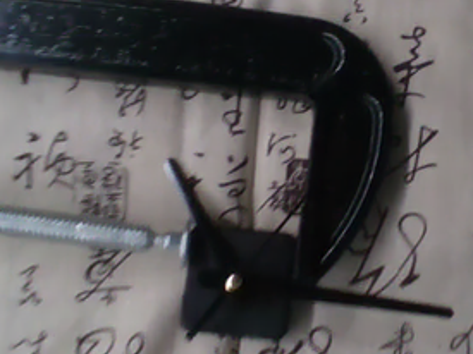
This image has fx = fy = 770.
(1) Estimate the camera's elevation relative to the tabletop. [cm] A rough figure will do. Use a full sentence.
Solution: The lens's height over the tabletop is 41 cm.
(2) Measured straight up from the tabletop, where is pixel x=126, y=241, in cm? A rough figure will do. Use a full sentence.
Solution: Pixel x=126, y=241 is 2 cm above the tabletop.
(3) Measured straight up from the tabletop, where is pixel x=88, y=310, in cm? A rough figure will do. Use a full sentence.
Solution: Pixel x=88, y=310 is 0 cm above the tabletop.
